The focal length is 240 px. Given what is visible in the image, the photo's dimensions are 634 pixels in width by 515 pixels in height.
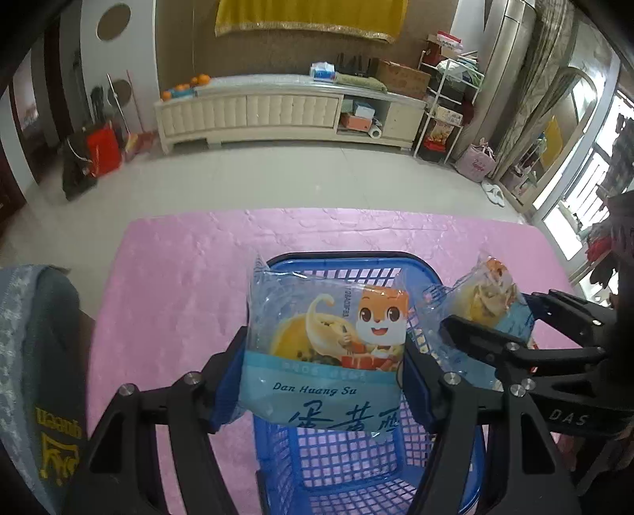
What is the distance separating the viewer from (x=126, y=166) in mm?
1147

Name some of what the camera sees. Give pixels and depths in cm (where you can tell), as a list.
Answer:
- blue basket [477, 467]
- blue pastry packet [329, 349]: 9.1 cm

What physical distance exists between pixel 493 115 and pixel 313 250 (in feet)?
6.168

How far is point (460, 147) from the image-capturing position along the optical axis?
1.459 m

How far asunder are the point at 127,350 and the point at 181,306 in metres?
0.108

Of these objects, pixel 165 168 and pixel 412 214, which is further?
pixel 165 168

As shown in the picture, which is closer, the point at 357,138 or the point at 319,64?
the point at 319,64

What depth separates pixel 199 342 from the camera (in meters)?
0.270

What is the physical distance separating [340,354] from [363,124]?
160.2 centimetres

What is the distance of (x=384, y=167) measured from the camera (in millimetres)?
1387

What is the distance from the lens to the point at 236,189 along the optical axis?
1097mm

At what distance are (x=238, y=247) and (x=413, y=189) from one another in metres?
1.228

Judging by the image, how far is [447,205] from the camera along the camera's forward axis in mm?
1277

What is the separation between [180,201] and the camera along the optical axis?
1.013 metres

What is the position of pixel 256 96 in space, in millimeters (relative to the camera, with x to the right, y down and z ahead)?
(-358, -941, 1088)

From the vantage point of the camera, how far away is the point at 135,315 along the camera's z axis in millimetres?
270

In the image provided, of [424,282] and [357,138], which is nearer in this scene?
[424,282]

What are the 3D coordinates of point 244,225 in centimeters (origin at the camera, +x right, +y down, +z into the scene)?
(-12.7, -6.6, 39.0)
